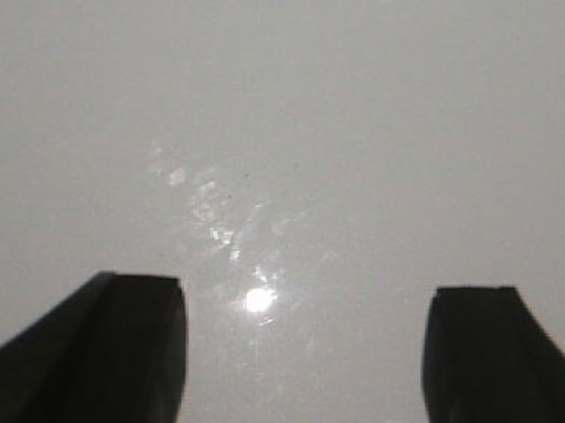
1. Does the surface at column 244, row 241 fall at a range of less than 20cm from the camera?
No
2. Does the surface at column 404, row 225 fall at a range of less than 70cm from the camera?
Yes
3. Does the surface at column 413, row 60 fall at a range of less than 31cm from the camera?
No
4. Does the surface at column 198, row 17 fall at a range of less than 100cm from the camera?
Yes
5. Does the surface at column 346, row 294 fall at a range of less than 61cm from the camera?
Yes
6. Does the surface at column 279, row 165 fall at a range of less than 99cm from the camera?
Yes
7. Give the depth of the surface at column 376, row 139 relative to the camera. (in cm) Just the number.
45.4
